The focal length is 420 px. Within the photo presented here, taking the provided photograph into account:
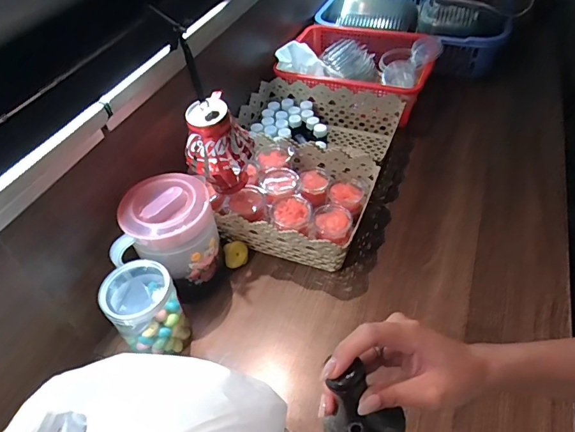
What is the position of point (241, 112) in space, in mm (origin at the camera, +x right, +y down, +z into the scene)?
(-91, -203, 836)

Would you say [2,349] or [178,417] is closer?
[178,417]

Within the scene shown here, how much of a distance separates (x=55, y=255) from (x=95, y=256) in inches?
2.17

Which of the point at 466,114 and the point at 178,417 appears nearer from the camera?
the point at 178,417

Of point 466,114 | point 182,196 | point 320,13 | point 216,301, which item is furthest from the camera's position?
point 466,114

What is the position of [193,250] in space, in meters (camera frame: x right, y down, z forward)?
(-0.125, 0.045, 0.561)

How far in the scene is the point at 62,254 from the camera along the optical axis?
0.53 metres

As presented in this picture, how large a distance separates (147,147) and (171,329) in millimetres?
244

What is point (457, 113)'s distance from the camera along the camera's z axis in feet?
3.76

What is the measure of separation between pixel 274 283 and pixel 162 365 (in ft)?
0.74

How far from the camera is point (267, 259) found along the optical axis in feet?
2.22

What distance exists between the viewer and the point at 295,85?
873mm

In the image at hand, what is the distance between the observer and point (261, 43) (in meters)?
0.89

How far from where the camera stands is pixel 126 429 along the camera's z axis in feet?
1.21

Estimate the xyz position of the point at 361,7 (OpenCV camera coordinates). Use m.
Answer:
(0.182, -0.513, 1.045)

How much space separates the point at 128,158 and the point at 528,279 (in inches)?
23.93

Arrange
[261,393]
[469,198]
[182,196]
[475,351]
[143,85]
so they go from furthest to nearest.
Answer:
[469,198] > [182,196] > [143,85] > [261,393] > [475,351]

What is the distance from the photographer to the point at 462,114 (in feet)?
3.88

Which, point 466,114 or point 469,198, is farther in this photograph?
point 466,114

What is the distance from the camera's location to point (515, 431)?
478 mm

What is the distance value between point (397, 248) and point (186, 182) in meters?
0.34

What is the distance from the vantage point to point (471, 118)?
1213 mm

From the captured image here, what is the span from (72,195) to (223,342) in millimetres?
279
